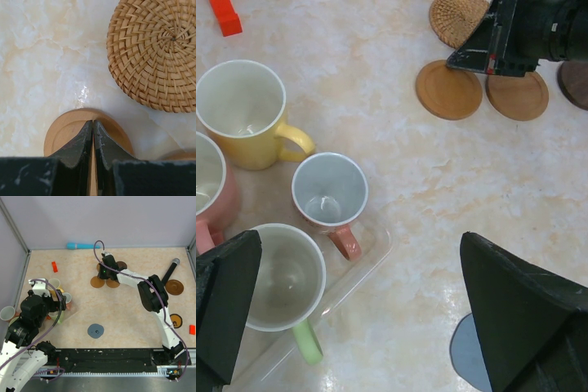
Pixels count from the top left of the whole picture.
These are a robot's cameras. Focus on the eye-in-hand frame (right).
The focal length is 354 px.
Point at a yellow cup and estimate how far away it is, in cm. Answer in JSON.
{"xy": [243, 110], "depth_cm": 39.3}
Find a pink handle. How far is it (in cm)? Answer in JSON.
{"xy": [346, 244], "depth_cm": 31.9}
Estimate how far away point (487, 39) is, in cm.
41.0
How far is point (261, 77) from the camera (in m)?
0.33
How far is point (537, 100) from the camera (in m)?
0.48
